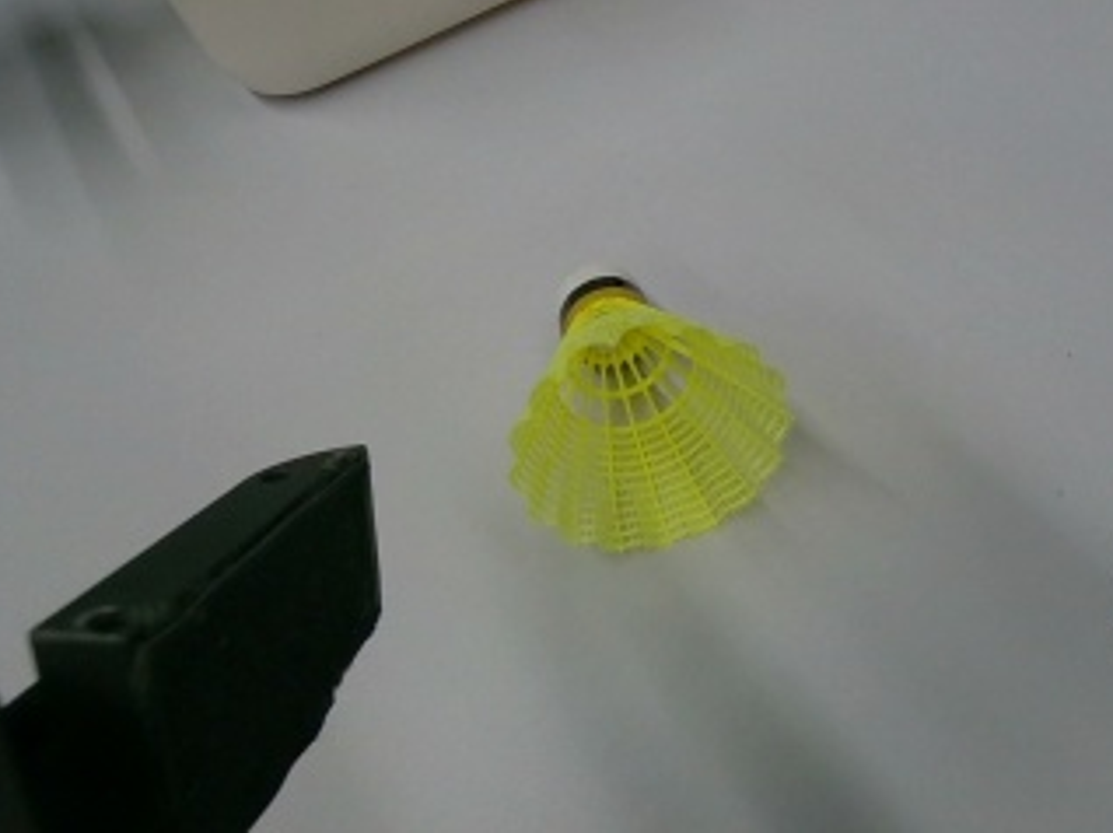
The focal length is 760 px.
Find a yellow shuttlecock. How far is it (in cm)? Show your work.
Pixel: (652, 425)
Edge pixels: (544, 381), (754, 494)
Size in the image = √((754 − 544)² + (494 − 381)²) = 238 px
True size ≈ 6.0 cm
Distance from the camera = focal length × true size / size in the image = 760 × 6.0 / 238 = 19.2 cm
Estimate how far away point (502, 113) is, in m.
0.306
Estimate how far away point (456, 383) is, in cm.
22.8
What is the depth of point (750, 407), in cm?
18.8
